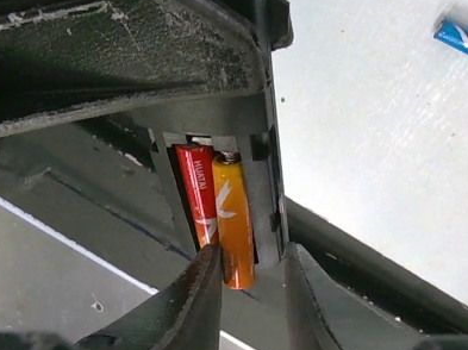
**Estimate how far the orange-red battery @ (235, 229) sits to the left or right of the gripper tips.**
left 0.5 cm

**Tell me the along-axis distance from the gripper's tips to the blue-purple battery @ (457, 36).**
roughly 13.2 cm

**Quick one: lateral offset from the jaws to the blue-purple battery @ (457, 36)?**
right 10.3 cm

